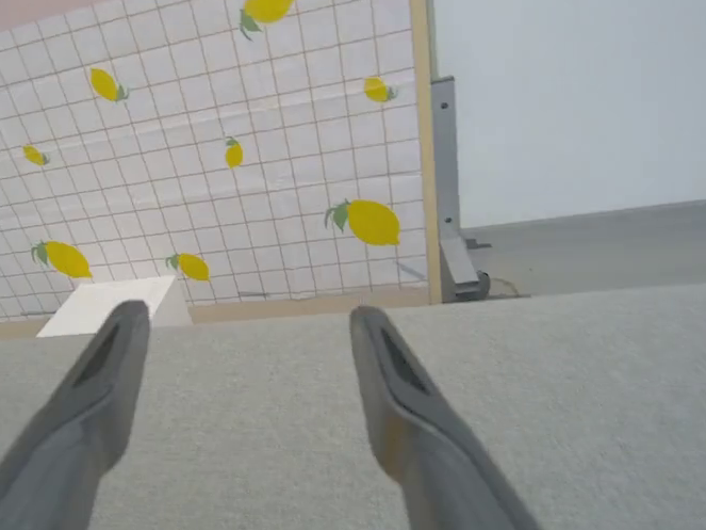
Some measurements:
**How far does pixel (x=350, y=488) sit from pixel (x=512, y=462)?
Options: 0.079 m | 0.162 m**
0.079 m

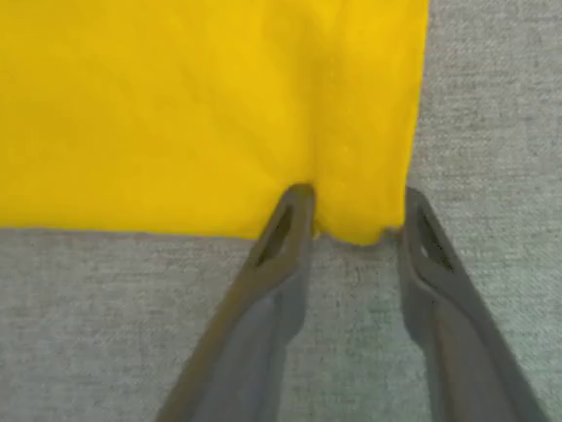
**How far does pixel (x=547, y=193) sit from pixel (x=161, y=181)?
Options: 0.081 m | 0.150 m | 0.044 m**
0.081 m

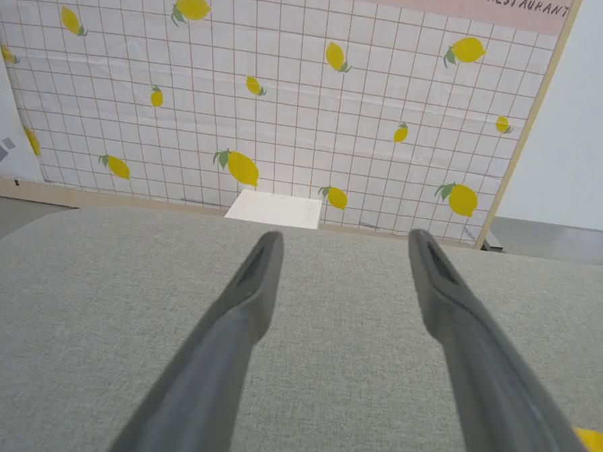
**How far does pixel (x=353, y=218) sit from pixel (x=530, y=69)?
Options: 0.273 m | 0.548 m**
0.548 m

